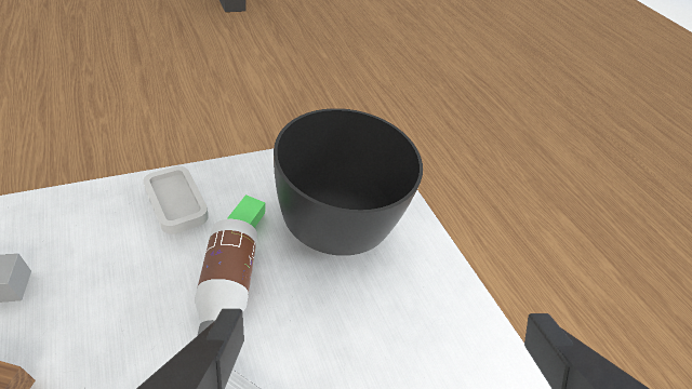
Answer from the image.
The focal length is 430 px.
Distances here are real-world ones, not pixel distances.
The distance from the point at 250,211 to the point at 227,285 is 12.0 cm.
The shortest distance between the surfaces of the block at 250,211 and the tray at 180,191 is 2.8 cm.
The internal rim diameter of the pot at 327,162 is 16.2 cm.
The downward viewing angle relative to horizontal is 47 deg.
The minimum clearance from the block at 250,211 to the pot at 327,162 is 1.6 cm.
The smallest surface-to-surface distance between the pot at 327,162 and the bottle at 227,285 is 3.9 cm.
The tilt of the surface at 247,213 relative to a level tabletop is 0 deg.
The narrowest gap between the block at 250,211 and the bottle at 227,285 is 1.4 cm.
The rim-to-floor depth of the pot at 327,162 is 9.2 cm.
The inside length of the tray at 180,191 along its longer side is 7.5 cm.
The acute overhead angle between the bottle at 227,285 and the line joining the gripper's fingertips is 88 deg.
